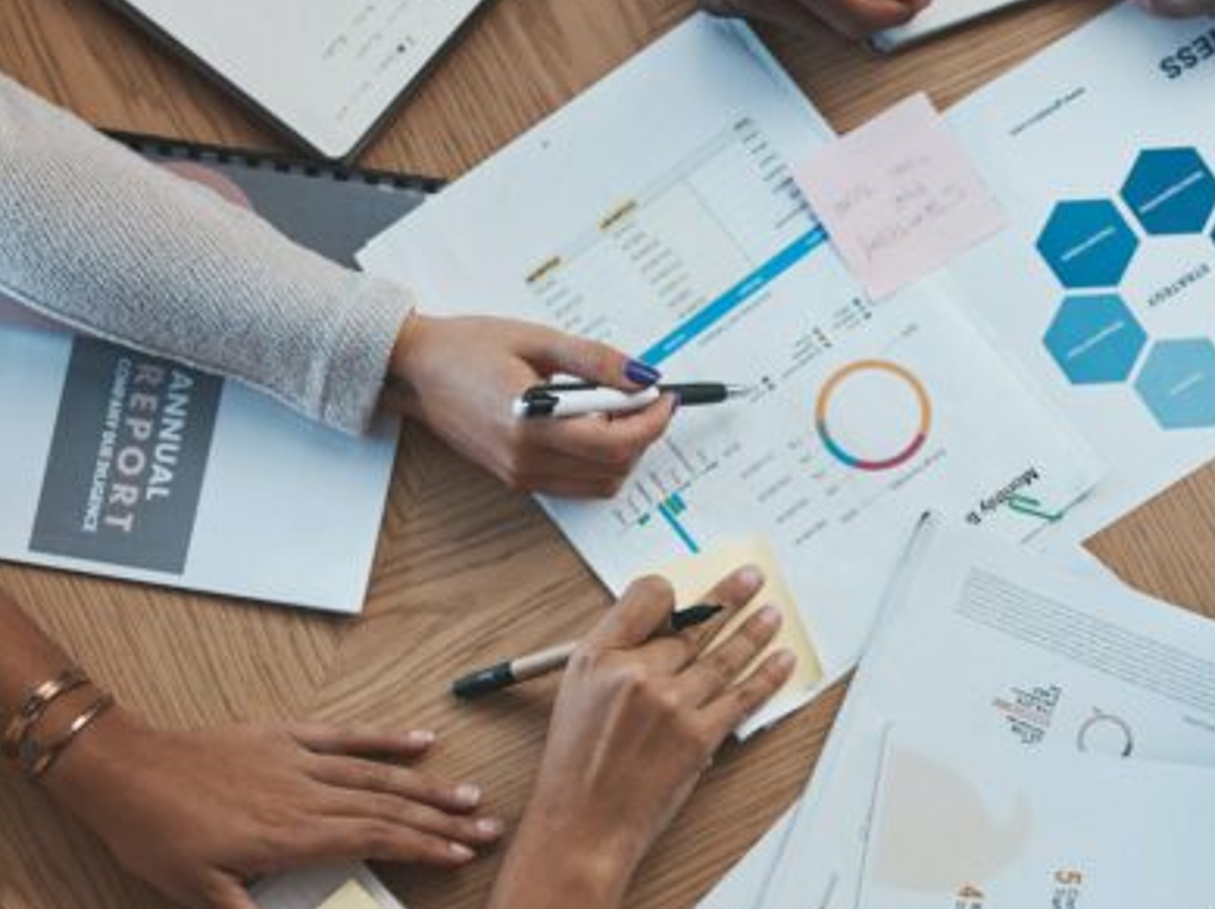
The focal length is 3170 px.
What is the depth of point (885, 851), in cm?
139.6
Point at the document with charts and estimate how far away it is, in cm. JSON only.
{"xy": [748, 313], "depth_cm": 144.5}
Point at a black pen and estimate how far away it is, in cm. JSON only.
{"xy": [557, 657], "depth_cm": 141.3}
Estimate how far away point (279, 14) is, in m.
1.449
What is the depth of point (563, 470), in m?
1.412
